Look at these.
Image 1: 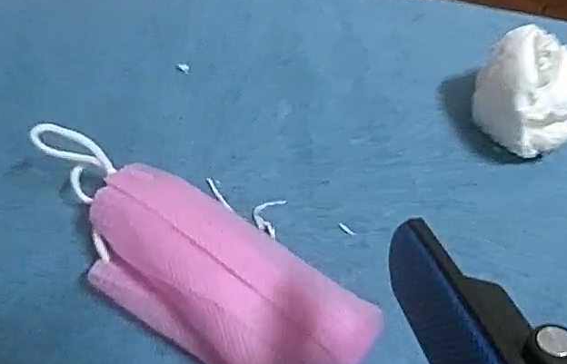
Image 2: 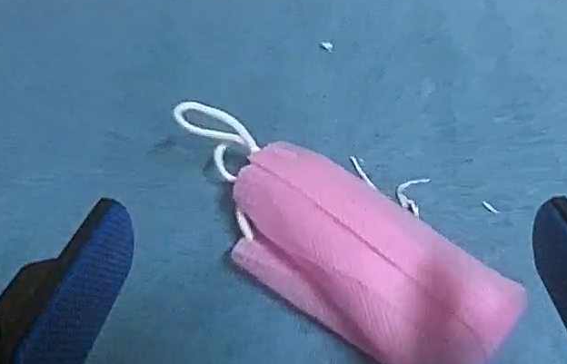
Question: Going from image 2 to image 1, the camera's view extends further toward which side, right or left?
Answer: Right.

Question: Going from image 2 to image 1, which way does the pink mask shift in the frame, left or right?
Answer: Left.

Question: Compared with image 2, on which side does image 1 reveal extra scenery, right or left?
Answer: Right.

